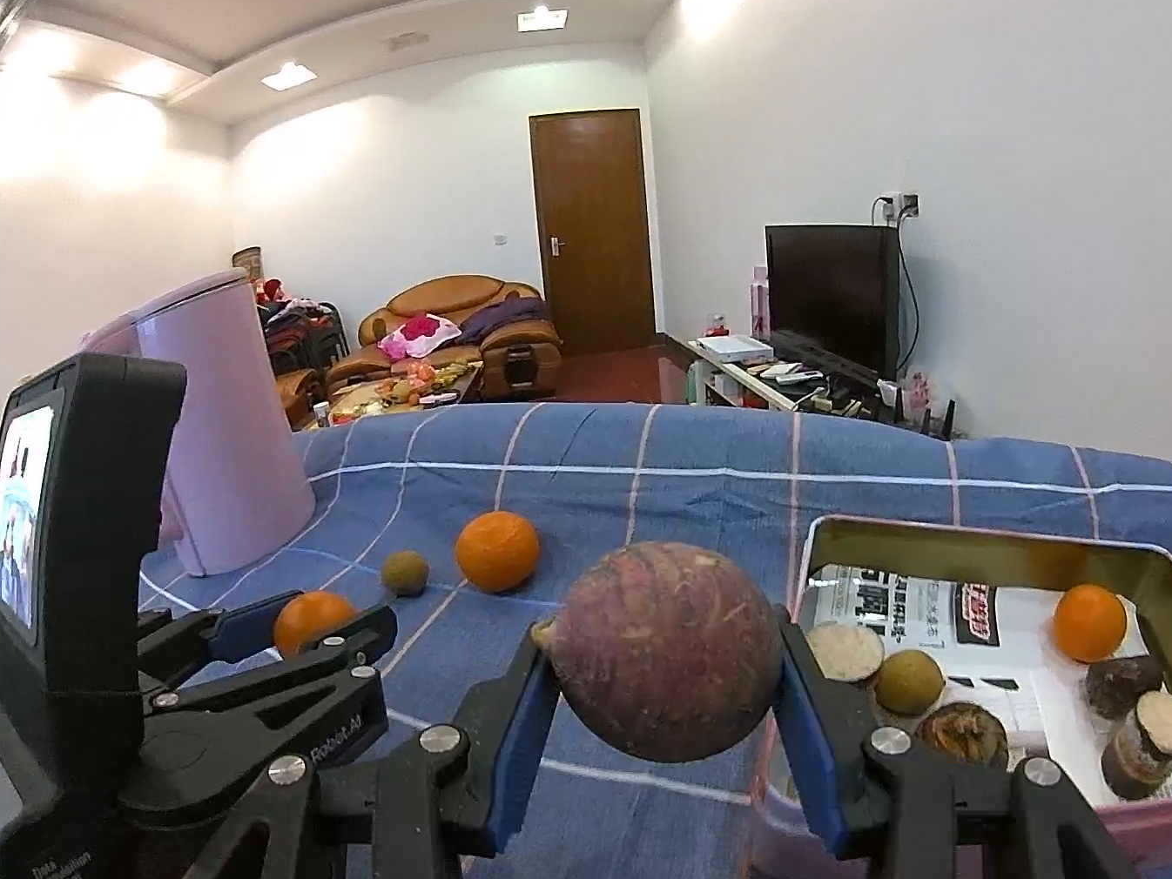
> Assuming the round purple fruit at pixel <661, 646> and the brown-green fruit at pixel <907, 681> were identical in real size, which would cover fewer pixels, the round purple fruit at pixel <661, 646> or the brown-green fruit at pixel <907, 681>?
the brown-green fruit
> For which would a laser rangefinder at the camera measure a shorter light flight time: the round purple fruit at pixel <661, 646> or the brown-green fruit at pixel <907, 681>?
the round purple fruit
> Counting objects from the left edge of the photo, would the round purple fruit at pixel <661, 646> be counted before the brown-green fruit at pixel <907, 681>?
yes
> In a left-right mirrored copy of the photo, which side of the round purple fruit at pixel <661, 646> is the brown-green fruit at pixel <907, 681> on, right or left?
left
